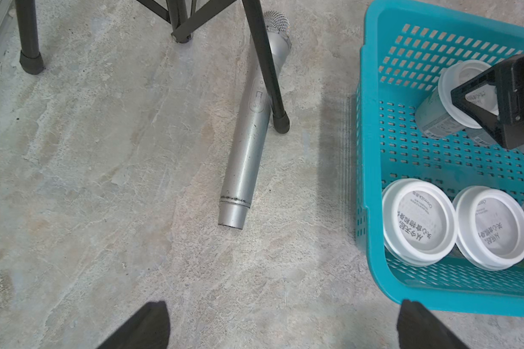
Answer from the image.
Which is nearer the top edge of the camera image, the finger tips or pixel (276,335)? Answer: the finger tips
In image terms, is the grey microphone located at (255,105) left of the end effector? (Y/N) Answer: Y
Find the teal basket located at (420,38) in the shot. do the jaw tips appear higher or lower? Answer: lower
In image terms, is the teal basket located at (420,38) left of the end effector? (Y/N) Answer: N
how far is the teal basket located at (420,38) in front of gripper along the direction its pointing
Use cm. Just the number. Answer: 26.0
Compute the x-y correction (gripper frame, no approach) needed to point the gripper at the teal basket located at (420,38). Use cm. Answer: 14.4 to the right and 4.7 up
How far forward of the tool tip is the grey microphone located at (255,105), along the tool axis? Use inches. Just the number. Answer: 8.7
